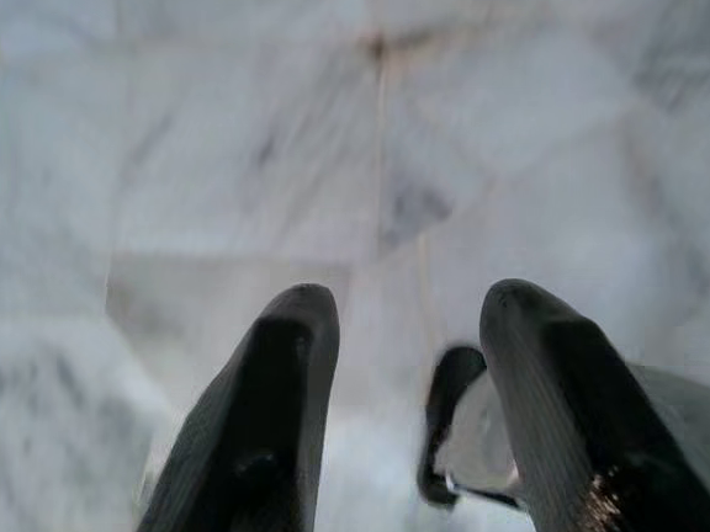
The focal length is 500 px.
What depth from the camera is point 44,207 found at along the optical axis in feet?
2.674

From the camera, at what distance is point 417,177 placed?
0.702 metres

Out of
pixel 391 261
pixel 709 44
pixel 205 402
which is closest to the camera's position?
pixel 205 402

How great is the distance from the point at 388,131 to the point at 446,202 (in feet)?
0.443

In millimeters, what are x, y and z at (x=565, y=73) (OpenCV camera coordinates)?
(323, -297, 754)

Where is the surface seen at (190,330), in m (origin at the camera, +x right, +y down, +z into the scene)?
(-0.235, 0.092, 0.720)

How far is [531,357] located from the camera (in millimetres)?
75

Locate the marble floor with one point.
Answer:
[222, 157]

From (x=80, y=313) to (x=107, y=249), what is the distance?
0.337ft

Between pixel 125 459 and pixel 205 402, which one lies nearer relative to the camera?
pixel 205 402

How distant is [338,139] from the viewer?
729 millimetres

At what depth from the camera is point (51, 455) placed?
0.724 meters

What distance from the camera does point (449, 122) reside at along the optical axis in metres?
0.710

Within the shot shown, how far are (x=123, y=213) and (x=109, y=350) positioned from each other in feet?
0.687

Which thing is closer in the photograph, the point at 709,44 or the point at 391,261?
the point at 391,261

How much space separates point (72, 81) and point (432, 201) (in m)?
0.643

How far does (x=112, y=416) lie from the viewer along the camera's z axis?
720 millimetres

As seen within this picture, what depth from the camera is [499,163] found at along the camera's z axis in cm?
69.4
